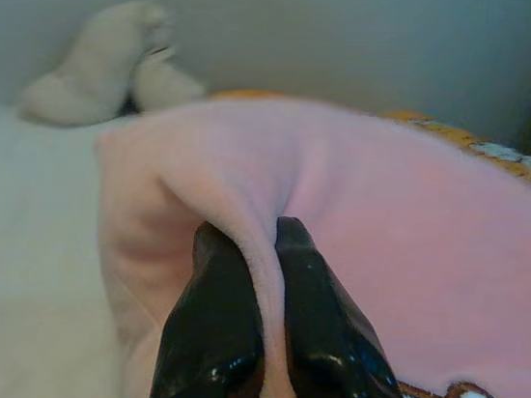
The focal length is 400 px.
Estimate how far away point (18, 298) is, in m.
0.454
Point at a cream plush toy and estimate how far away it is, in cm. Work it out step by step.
Pixel: (88, 88)
Opposite edges: (52, 122), (160, 6)
Span in the image = √((160 - 52)² + (122 - 6)²) = 158 px
True span ≈ 38.2 cm
Distance from the camera = focal length · true span / span in the image = 400 · 38.2 / 158 = 96.7 cm
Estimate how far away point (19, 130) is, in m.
0.891
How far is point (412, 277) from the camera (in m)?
0.121
